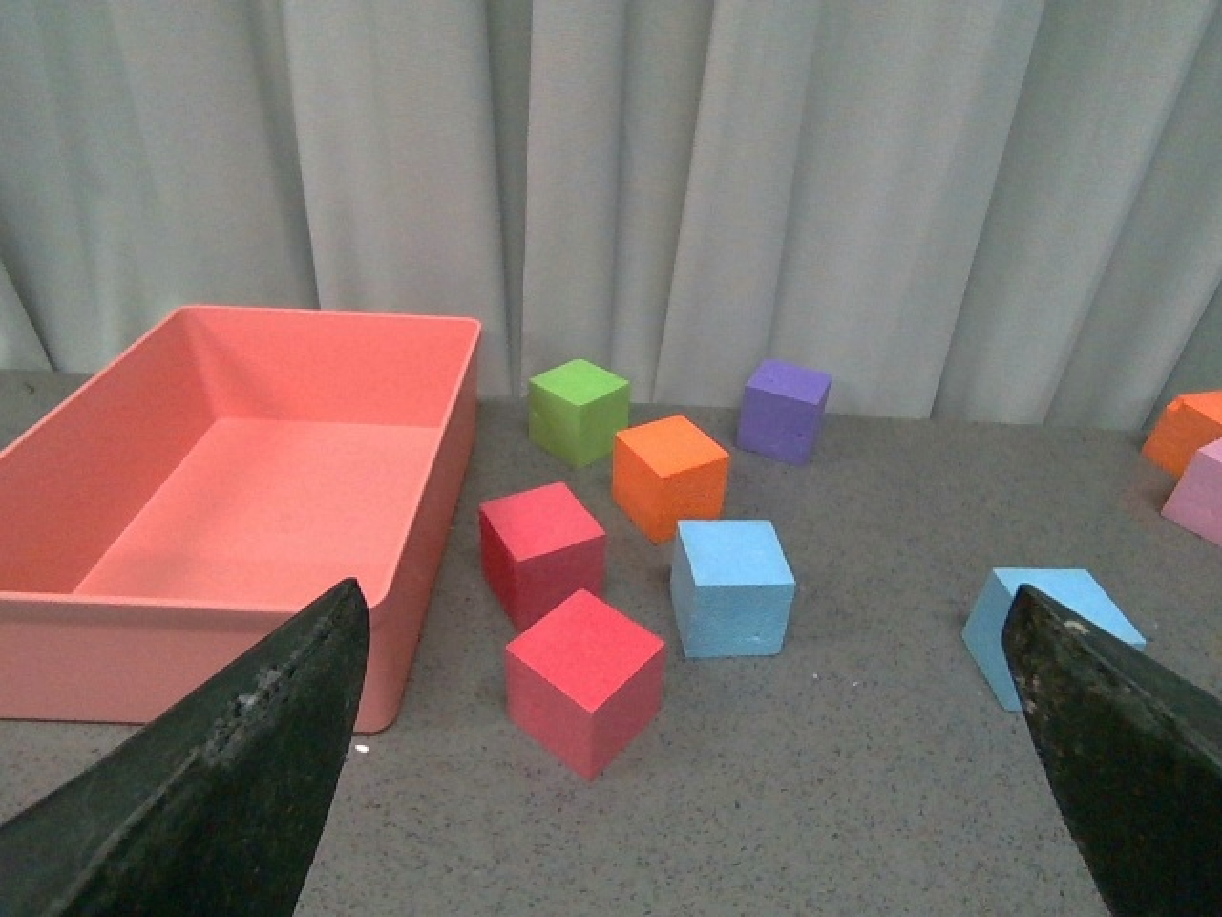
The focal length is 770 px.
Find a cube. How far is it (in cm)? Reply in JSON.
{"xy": [583, 673], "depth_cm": 37.5}
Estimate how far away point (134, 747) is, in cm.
6.8
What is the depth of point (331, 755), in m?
0.088
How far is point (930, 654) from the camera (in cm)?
47.7
